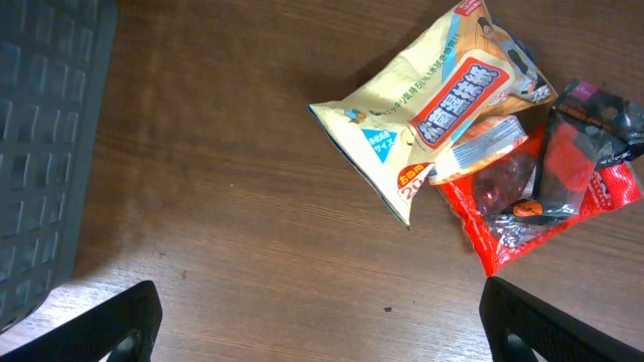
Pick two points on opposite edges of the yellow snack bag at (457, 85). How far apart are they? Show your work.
Actual size ≈ 17.9 cm
Edge pixels: (356, 167), (513, 41)
Apparent size = √((513 - 356)² + (167 - 41)²) = 201 px
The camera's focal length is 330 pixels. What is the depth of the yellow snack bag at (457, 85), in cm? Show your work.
Depth = focal length × actual size / apparent size = 330 × 17.9 / 201 = 29.4 cm
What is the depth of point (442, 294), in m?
0.337
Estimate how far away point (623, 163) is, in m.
0.291
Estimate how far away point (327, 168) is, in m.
0.332
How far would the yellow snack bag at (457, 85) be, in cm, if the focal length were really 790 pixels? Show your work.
Depth = focal length × actual size / apparent size = 790 × 17.9 / 201 = 70.4 cm
